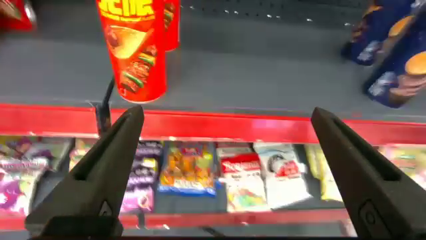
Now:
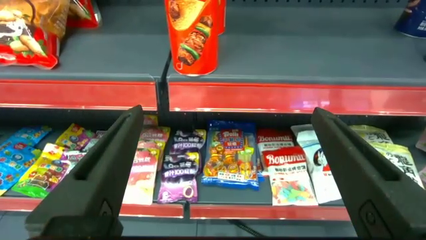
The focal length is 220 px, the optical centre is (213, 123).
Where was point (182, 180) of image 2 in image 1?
[137, 189]
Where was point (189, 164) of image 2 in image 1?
[145, 171]
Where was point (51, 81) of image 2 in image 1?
out of view
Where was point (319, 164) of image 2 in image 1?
[272, 170]
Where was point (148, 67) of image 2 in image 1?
[90, 90]
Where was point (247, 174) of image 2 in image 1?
[204, 181]
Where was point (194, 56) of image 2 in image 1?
[137, 84]
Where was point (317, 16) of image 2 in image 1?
[273, 33]
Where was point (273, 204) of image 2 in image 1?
[229, 211]
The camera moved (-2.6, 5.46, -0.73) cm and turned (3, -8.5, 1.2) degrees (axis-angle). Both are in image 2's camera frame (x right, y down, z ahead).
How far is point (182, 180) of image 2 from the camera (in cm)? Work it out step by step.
Match in image 1: (137, 189)
Lens distortion: small
Without the rotation = (137, 189) rotated by (-3, 8.5, -1.2) degrees = (172, 200)
Shift in y = 200 − 180 = 20 px
Pixels from centre = 200 − 123 = 77 px
Depth = (focal length × move down − pixels from centre × move ahead) ÷ shift = (220 × 5.46 − 77 × (-0.73)) ÷ 20 = (1201.2 − (-56.21)) ÷ 20 = 1257.41 ÷ 20 = 62.9 cm
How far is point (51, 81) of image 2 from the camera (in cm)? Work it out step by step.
Match in image 1: out of view, so can't triangulate
Depth by eye ≈ 30.7 cm
